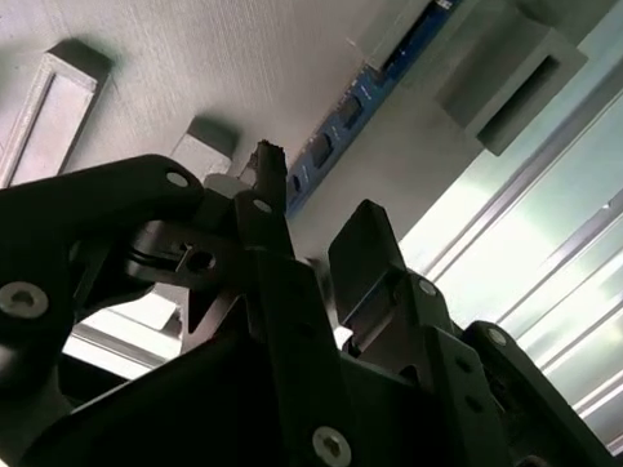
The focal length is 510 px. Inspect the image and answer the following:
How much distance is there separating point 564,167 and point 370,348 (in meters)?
0.117

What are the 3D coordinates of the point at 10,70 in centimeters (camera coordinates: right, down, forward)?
(-9.6, -5.2, 15.7)

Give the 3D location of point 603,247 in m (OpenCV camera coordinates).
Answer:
(0.117, 0.006, 0.213)

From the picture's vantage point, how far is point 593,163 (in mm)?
193

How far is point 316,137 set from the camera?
6.66 inches

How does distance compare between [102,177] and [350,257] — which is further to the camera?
[350,257]

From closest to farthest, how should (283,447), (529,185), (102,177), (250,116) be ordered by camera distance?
1. (283,447)
2. (102,177)
3. (250,116)
4. (529,185)

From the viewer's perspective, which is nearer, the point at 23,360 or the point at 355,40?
the point at 23,360

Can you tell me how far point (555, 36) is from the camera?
139 mm

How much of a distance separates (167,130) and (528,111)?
11.2 centimetres

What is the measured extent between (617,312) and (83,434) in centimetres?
23.6

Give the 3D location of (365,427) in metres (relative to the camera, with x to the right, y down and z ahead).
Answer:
(0.008, 0.030, 0.080)

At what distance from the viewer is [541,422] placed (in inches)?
4.18

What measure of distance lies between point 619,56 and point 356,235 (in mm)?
107

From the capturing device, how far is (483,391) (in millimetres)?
93

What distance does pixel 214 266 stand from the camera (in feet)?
0.343

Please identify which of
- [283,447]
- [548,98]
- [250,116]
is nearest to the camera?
[283,447]

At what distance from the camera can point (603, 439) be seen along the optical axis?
0.277 meters

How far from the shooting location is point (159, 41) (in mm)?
155

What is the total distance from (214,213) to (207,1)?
7.5cm

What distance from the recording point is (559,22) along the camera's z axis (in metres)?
0.159
